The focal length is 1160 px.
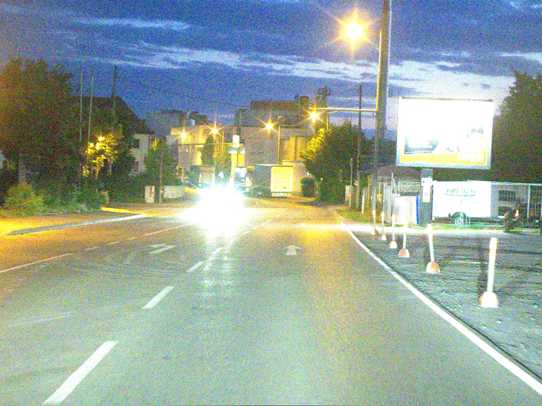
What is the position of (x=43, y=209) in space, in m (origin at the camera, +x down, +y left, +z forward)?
(0.26, 9.13, 46.51)

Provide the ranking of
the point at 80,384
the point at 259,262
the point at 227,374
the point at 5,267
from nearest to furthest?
the point at 80,384, the point at 227,374, the point at 5,267, the point at 259,262

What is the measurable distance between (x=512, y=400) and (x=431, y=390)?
27.2 inches

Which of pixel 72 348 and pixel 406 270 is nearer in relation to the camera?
pixel 72 348

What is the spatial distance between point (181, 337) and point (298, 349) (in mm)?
1347

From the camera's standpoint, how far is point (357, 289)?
17.0 metres

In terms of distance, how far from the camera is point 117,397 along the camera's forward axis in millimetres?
8194

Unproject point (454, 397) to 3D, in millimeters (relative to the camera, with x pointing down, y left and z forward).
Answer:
(1401, -1328, 8430)

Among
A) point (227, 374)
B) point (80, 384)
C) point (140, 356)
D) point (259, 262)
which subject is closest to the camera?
point (80, 384)

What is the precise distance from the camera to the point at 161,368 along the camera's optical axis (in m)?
9.49

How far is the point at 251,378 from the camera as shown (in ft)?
29.4

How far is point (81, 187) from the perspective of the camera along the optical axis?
54806mm

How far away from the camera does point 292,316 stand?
13.2m

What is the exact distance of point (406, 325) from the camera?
12.8m

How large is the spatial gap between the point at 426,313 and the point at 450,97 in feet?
114

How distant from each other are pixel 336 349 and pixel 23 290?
21.9ft

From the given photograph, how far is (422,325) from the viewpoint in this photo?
1272 centimetres

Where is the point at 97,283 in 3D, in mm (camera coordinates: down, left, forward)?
(1188, 2596, 17336)

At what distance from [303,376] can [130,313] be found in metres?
4.54

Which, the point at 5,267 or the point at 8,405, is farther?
the point at 5,267

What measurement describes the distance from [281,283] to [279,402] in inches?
373

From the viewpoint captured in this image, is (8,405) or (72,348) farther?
(72,348)

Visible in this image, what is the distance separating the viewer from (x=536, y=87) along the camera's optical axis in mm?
74758
